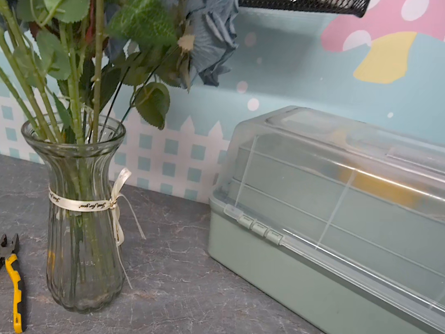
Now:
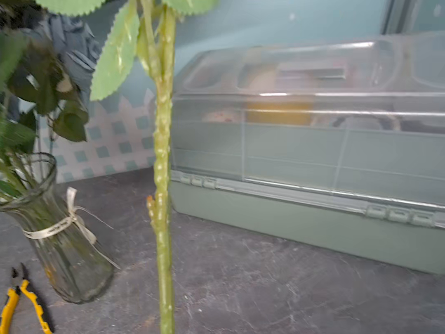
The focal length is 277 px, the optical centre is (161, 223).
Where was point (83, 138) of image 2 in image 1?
[160, 123]
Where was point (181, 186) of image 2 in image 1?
[233, 227]
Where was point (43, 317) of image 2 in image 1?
[19, 307]
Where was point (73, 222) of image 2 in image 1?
[110, 209]
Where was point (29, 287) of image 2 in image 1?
[14, 265]
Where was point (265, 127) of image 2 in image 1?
[373, 199]
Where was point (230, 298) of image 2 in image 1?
out of view
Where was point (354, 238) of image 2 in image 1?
out of view
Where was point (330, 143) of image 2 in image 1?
out of view
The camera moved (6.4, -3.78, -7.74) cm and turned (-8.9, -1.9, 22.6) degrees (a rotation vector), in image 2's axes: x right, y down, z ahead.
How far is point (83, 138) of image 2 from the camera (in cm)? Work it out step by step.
Match in image 1: (160, 123)
Lens distortion: small, but non-square pixels can throw off triangulation
Depth by eye: about 37.5 cm
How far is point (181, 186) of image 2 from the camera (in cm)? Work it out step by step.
Match in image 1: (233, 227)
Lens distortion: small
Without the rotation = (233, 227) rotated by (8.9, 1.9, -22.6) degrees = (231, 154)
Parallax in x = 231 - 181 = 50 px
Pixels from centre = 231 - 161 = 70 px
Depth = (focal length * move right - pixels from centre * move ahead) / parallax = (277 * 6.4 - 70 * (-7.74)) / 50 = (1772.8 - (-541.8)) / 50 = 2314.6 / 50 = 46.3 cm
